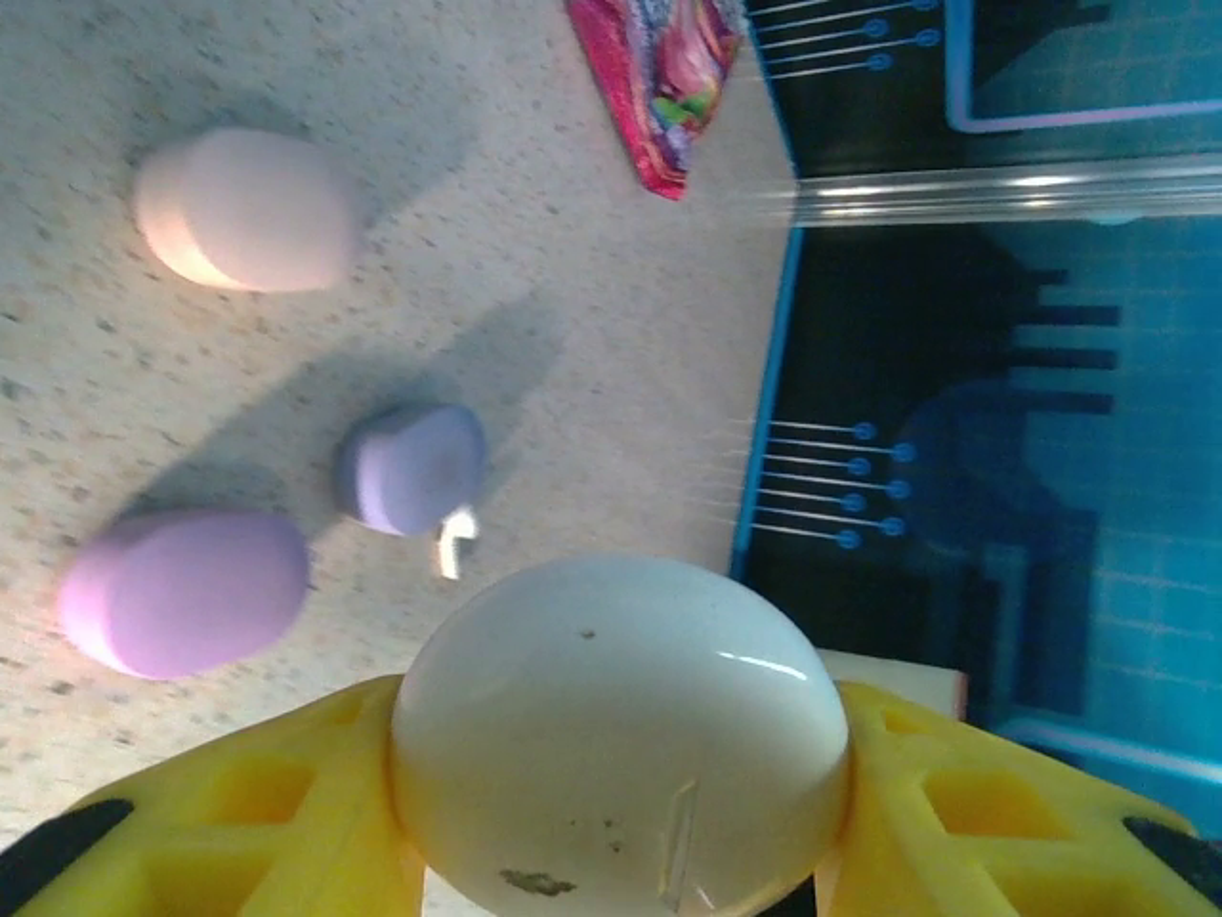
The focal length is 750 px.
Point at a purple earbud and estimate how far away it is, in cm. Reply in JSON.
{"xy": [411, 470], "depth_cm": 25.1}
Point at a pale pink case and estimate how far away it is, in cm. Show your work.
Position in the image: (249, 207)
Edges: (132, 198), (358, 220)
Apparent size = √((358 - 132)² + (220 - 198)²) = 227 px
Actual size ≈ 5.7 cm
Distance = focal length · actual size / apparent size = 750 · 5.7 / 227 = 18.8 cm
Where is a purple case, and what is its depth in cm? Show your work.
Position in the image: (184, 589)
Edges: (178, 510), (190, 674)
Apparent size = √((190 - 178)² + (674 - 510)²) = 164 px
Actual size ≈ 4.1 cm
Distance = focal length · actual size / apparent size = 750 · 4.1 / 164 = 18.7 cm
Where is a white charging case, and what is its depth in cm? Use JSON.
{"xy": [623, 707], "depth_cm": 6.9}
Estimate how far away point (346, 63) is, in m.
0.240
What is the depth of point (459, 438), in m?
0.271
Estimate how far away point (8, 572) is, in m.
0.170
